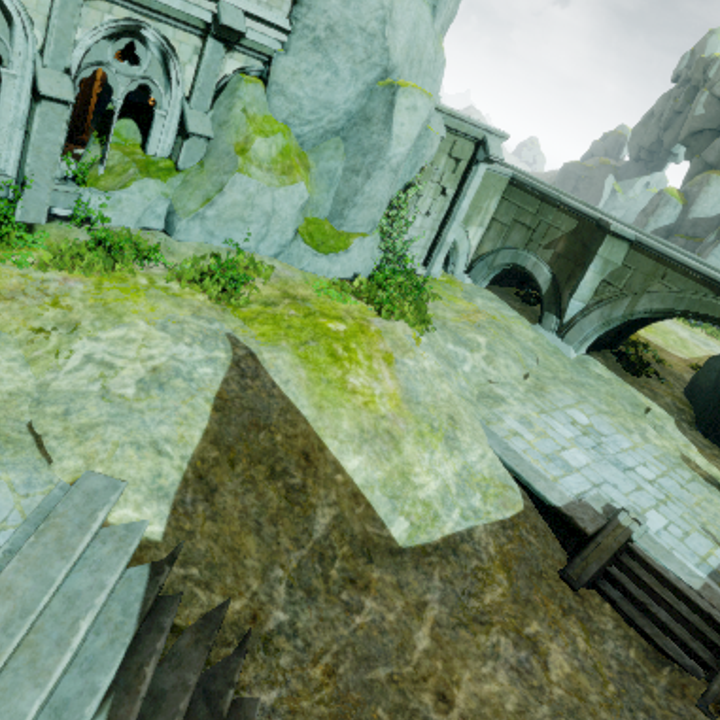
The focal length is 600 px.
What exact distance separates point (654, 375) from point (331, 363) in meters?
16.9

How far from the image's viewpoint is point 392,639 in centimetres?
963

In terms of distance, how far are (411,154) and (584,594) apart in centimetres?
1186

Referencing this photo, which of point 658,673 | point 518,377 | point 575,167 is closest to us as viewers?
point 658,673

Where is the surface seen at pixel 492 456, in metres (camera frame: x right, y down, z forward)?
(3.03, 2.14, 13.74)

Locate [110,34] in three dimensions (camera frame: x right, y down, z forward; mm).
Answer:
(-5347, -7044, 12866)

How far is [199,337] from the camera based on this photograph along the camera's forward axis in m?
11.7

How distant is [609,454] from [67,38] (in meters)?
16.0

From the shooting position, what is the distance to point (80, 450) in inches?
356

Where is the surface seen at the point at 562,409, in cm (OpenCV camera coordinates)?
(600, 140, 1766)

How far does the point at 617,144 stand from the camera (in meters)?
71.7

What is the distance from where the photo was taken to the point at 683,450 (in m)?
18.4

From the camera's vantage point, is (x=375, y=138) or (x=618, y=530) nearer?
(x=618, y=530)

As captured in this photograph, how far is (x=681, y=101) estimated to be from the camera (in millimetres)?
59546

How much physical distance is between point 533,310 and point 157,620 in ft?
69.1

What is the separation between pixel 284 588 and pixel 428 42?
14.1 metres

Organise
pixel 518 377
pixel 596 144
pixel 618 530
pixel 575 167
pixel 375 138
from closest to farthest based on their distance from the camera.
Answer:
pixel 618 530
pixel 375 138
pixel 518 377
pixel 575 167
pixel 596 144

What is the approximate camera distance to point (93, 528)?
8065mm

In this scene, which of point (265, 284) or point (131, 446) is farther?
point (265, 284)

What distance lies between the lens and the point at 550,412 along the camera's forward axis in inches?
673

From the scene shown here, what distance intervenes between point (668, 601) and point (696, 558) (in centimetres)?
191

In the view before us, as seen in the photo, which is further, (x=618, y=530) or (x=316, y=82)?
(x=316, y=82)

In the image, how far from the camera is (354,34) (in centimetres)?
1439
